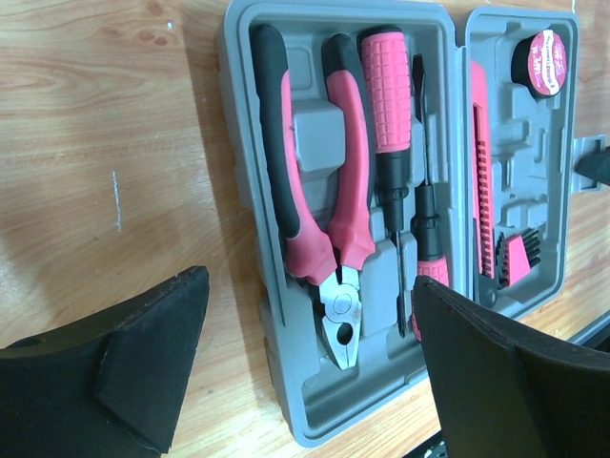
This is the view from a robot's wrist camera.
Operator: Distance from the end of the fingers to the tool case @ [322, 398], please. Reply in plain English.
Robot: The tool case @ [322, 398] sits 3.3 in from the gripper's fingertips.
